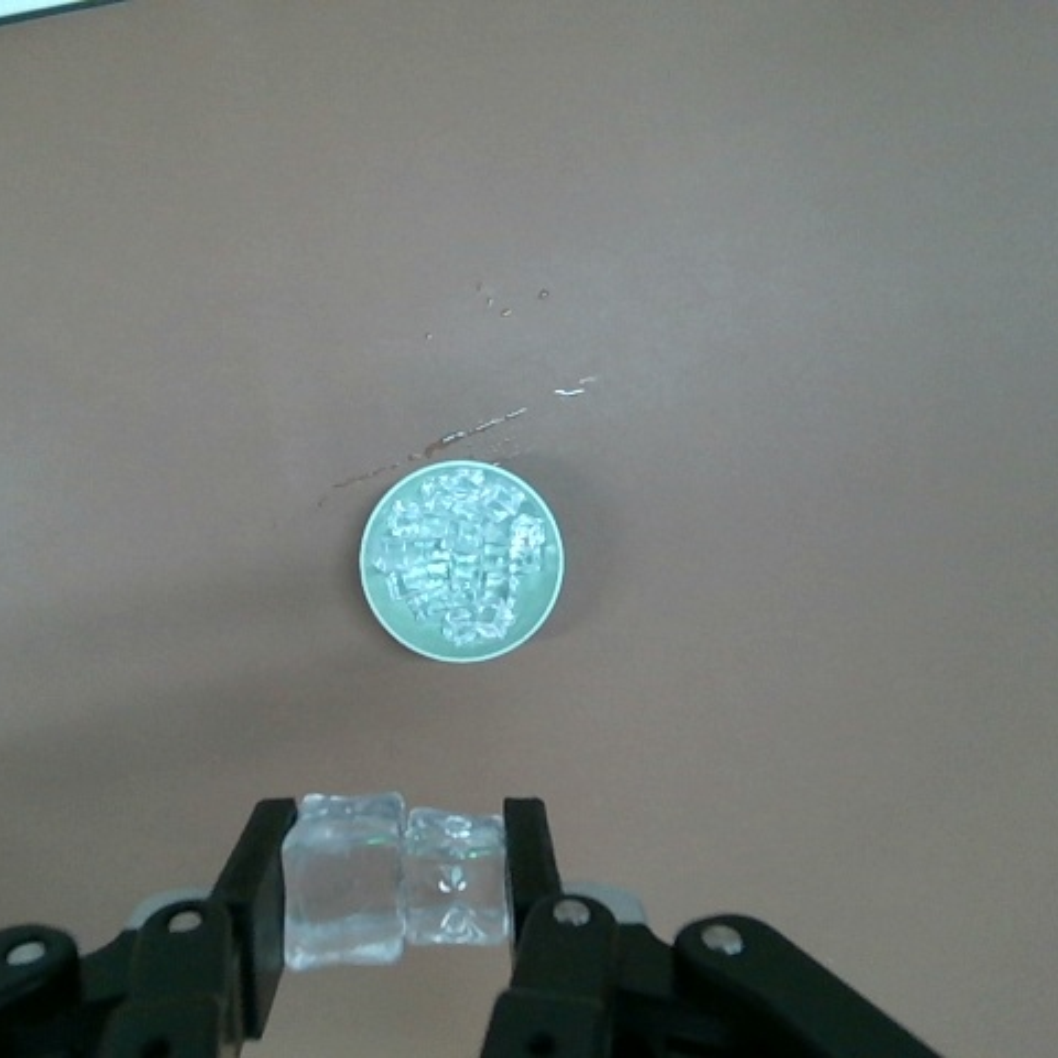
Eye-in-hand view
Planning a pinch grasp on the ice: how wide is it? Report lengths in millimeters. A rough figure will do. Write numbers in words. one hundred one millimetres
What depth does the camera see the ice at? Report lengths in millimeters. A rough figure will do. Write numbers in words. five hundred eighty-nine millimetres
